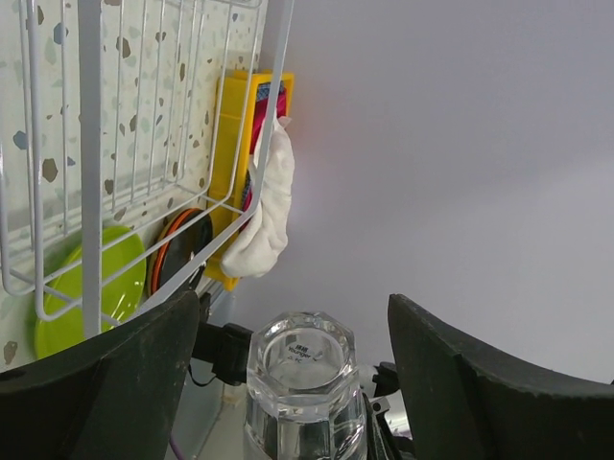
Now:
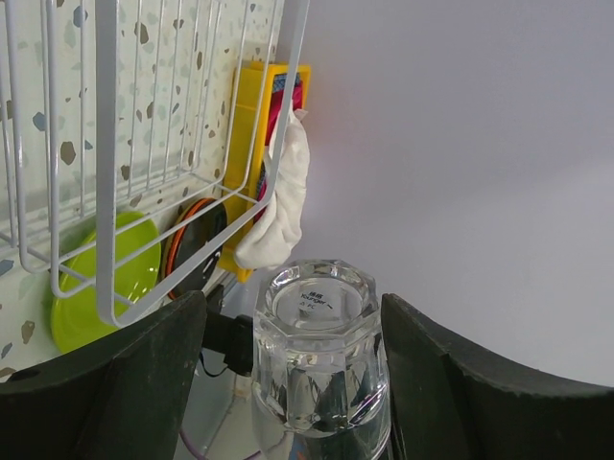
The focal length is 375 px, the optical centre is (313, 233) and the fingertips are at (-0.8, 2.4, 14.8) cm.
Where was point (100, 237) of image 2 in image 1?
[86, 253]
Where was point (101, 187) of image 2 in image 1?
[86, 202]
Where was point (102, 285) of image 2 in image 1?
[88, 304]
